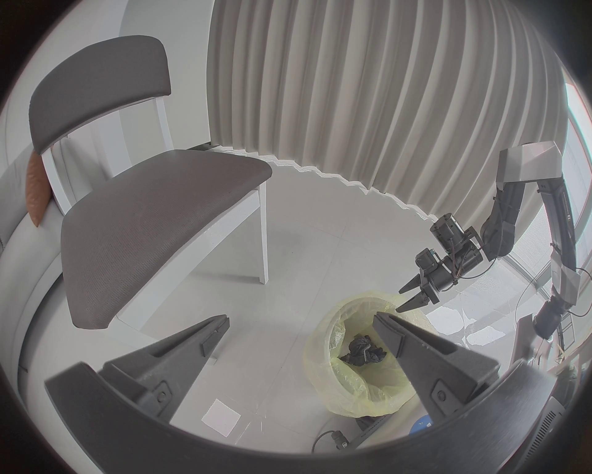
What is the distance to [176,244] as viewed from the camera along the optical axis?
15.5 cm

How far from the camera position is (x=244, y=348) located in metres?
0.431

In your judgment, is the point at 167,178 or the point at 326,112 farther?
the point at 326,112

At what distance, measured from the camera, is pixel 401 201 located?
48.85 inches

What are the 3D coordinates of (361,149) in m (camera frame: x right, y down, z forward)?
(0.520, -0.698, 1.116)

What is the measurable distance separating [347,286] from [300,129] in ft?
4.304

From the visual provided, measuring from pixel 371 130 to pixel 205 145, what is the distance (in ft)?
6.004

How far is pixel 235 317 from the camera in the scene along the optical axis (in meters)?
0.498

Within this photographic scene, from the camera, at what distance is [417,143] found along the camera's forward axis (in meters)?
0.932

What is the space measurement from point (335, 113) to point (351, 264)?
110.9 centimetres

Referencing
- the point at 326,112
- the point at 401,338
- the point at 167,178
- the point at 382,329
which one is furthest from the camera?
the point at 326,112

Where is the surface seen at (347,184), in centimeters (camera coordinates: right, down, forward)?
(45.6, -47.2, 133.5)

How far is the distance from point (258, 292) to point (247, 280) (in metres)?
0.071

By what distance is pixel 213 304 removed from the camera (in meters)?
0.516

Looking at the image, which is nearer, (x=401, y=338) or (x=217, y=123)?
(x=401, y=338)

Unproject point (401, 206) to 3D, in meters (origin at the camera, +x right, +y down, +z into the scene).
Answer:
(0.912, -0.270, 1.213)

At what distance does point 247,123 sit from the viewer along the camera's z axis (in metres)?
1.351

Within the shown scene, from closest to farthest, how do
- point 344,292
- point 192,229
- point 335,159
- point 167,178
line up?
point 192,229
point 167,178
point 344,292
point 335,159

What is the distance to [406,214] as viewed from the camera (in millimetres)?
1133

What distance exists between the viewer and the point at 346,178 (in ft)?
4.372

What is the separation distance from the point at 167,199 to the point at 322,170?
137.3cm

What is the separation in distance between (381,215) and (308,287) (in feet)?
2.592
